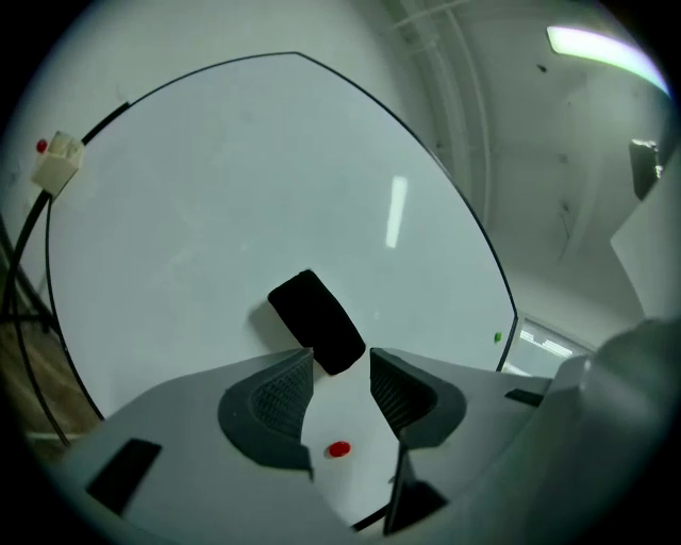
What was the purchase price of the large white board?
The price of the board cannot be determined from the photo.
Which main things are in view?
Whiteboard, black block-shaped object, gripper fingers, small red and green round objects, ceiling light, cables
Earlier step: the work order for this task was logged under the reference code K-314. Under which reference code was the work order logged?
The work order was logged under the reference code K-314.
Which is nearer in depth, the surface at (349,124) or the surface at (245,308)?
The surface at (245,308).
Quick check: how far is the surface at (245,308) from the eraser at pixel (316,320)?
8.1 cm.
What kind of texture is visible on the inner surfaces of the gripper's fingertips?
A fine, ridged grid texture
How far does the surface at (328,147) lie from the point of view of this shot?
22.5 cm.
